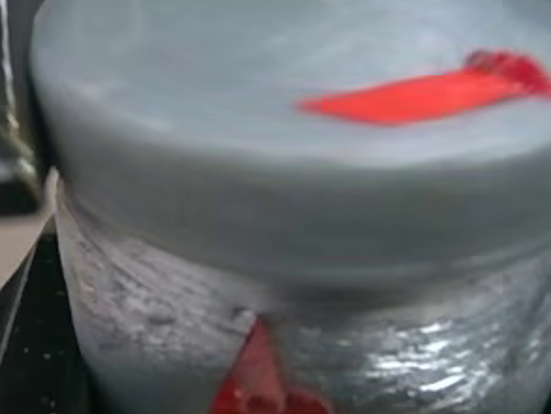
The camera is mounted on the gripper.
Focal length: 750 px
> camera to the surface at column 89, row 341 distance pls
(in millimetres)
That's 62mm.
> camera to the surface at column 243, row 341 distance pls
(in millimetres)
That's 55mm.
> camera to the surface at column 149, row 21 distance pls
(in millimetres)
That's 57mm.
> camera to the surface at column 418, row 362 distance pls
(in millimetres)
That's 56mm.
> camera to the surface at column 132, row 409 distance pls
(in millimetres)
That's 62mm.
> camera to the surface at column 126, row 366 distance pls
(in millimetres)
That's 60mm.
